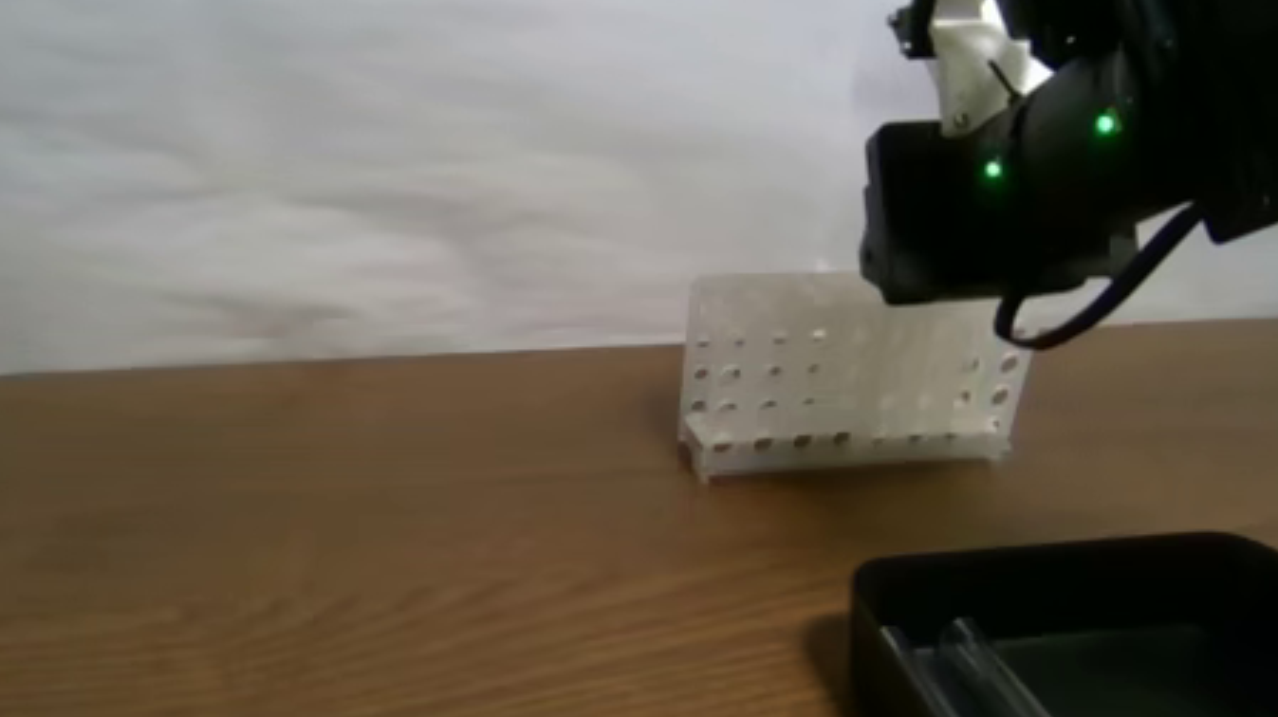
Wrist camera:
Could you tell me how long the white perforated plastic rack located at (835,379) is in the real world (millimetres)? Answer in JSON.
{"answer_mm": 182}

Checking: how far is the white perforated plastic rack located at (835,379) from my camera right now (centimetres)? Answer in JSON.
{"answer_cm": 47.2}

